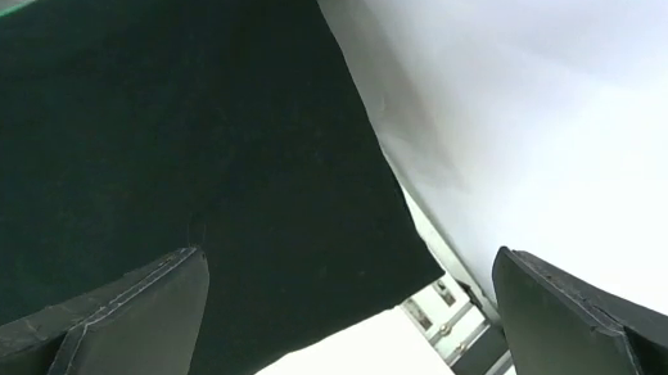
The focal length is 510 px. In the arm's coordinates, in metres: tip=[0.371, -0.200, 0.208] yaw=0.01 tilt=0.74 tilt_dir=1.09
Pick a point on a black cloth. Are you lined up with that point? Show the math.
Black cloth: pixel (163, 107)
Where the gripper would land, going straight down: (254, 179)
Offset right in the picture ~ -0.040 m
Offset up in the picture ~ 0.035 m
Picture right, in the arm's axes = (cos(yaw), sin(yaw)) = (cos(0.01), sin(0.01)) = (1.000, 0.010)
Picture up, in the arm's axes = (-sin(yaw), cos(yaw)) = (-0.010, 1.000)
Move = offset right * picture right + offset up * picture up = -0.040 * (1.000, 0.010) + 0.035 * (-0.010, 1.000) = (-0.040, 0.035) m
Goal = tip + move = (0.371, -0.200) + (-0.040, 0.035) = (0.331, -0.165) m
Length of the move = sqrt((-0.040)**2 + 0.035**2) = 0.053 m
Lined up (within 0.02 m)? 0.053 >= 0.02, so no
